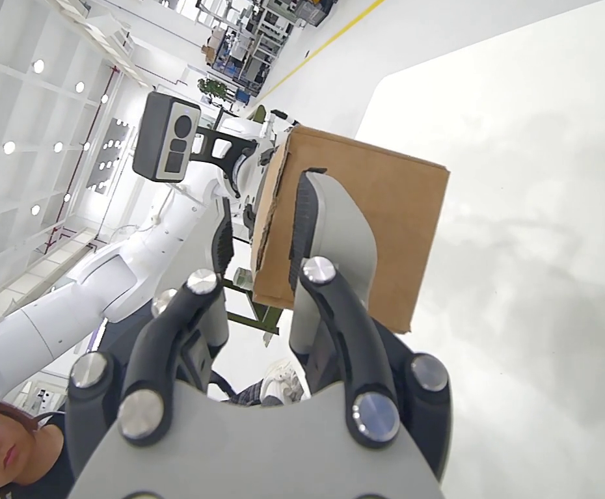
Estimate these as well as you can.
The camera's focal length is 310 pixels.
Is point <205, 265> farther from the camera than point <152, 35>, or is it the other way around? point <152, 35>
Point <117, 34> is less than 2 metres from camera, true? No.
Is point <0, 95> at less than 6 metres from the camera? Yes.
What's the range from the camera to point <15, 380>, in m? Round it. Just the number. 0.4
